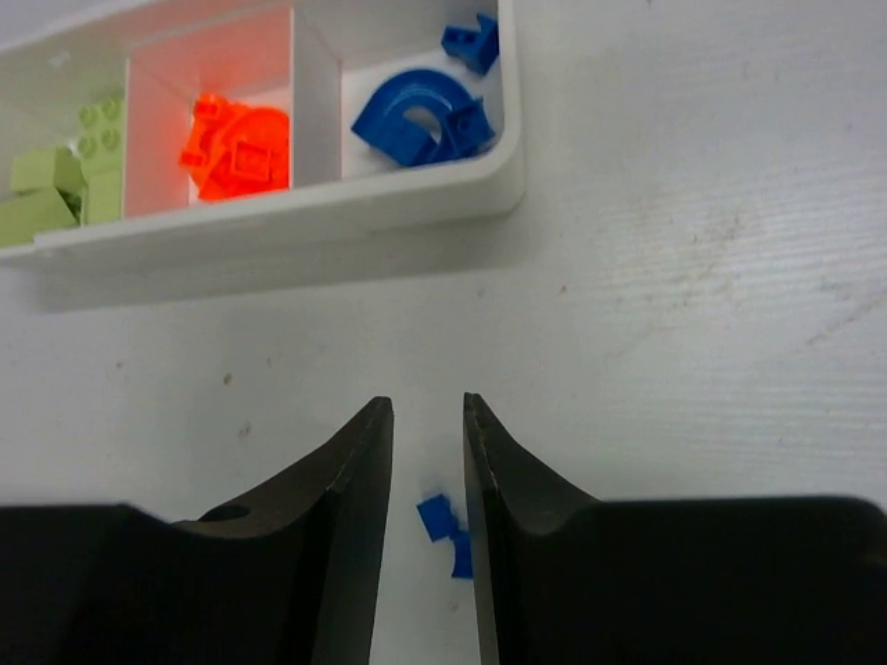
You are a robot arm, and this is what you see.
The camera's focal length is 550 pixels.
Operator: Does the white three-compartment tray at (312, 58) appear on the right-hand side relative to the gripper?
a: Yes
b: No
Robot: b
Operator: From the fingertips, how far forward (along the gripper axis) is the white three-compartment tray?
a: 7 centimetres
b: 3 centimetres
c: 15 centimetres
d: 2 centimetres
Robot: c
